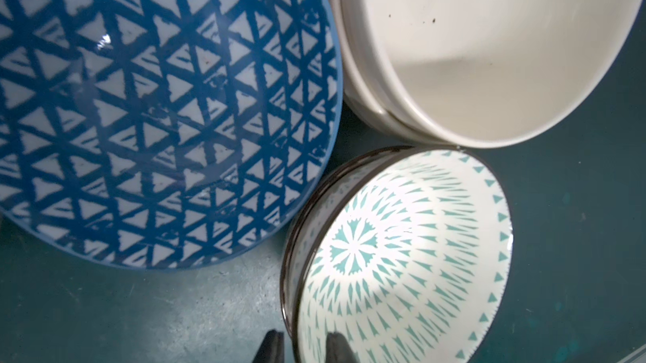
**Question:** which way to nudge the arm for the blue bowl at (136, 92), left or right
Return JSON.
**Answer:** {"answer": "left"}

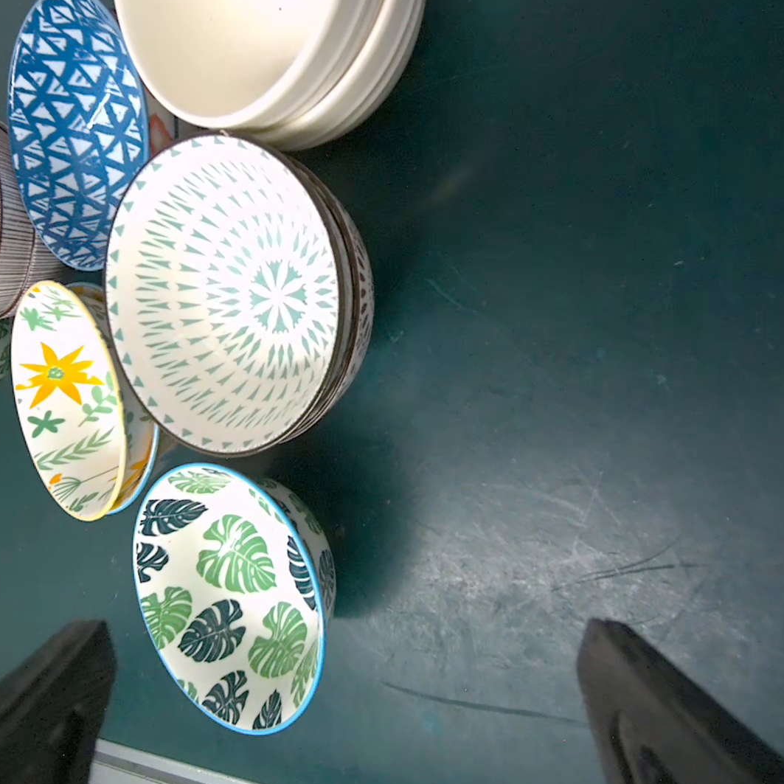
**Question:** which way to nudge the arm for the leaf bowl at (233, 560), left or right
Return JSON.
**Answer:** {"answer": "left"}

